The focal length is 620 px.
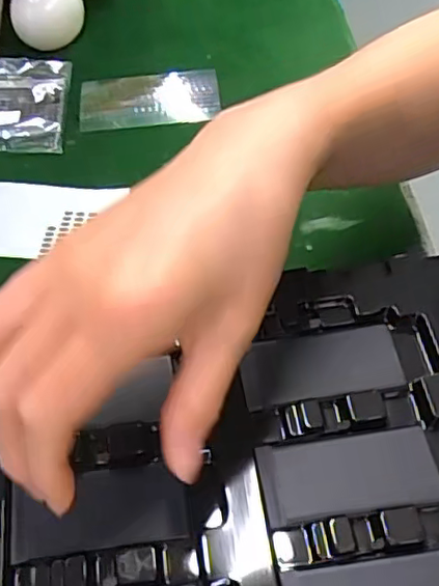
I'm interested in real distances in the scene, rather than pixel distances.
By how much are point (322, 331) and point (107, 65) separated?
1.058 ft

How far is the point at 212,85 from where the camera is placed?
1.654 feet

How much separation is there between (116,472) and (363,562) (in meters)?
0.112

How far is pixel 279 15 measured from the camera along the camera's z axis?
0.562 metres

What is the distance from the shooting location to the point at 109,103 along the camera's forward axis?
1.655 ft

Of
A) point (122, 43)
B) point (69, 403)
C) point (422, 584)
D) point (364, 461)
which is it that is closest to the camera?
point (69, 403)

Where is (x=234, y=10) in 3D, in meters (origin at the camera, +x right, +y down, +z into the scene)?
(0.012, -0.244, 0.561)

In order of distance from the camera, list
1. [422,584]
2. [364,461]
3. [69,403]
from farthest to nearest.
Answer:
[364,461], [422,584], [69,403]

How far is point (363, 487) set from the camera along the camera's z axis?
0.889 ft

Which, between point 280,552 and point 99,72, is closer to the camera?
point 280,552

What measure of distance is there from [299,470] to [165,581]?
0.246 ft

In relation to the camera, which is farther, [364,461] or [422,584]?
[364,461]

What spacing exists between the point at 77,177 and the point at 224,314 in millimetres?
276

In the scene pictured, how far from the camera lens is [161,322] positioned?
19.9 centimetres

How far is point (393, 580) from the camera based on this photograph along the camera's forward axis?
0.817 ft

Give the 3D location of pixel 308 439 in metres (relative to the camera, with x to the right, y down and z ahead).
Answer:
(0.041, 0.067, 0.284)

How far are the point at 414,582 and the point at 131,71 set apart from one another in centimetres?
42.5

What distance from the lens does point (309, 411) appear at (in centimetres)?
28.9

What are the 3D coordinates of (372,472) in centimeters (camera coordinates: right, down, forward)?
(6.7, 8.0, 27.5)

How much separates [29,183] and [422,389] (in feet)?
0.990

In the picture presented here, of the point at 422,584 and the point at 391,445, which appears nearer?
the point at 422,584

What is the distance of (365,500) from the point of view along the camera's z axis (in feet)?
0.878

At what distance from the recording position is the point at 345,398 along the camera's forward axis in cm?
29.6
